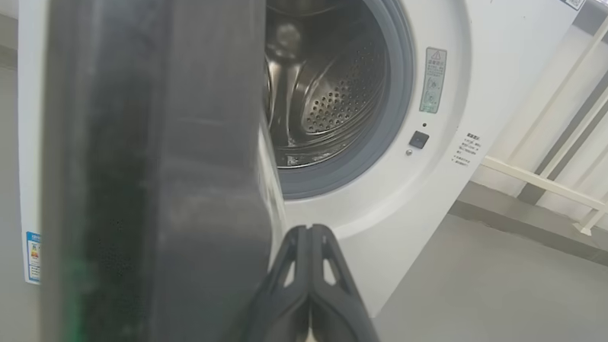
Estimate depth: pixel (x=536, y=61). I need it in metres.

Around 0.429m.

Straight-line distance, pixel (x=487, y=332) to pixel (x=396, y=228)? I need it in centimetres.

My estimate is 57.1cm.

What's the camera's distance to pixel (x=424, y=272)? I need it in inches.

40.4in or so.

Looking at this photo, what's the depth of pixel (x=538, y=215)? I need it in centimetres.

Maybe 152.4cm.

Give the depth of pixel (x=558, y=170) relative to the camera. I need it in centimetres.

It's roughly 143.7cm from the lens.

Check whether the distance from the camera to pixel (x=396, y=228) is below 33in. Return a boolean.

true

